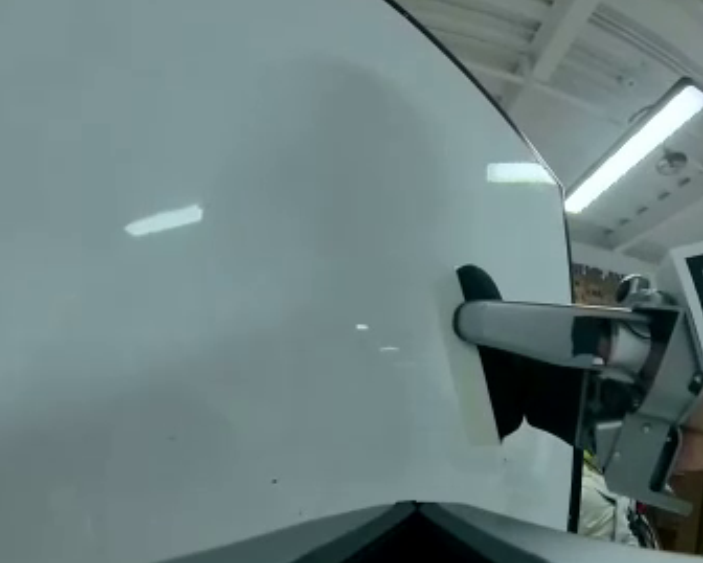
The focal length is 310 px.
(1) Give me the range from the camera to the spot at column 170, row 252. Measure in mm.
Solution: 209 millimeters
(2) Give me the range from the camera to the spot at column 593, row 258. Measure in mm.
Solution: 2160 millimeters
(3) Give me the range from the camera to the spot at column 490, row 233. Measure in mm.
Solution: 440 millimeters
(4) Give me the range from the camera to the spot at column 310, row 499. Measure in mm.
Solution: 204 millimeters
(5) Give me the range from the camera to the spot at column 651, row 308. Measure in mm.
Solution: 123 millimeters
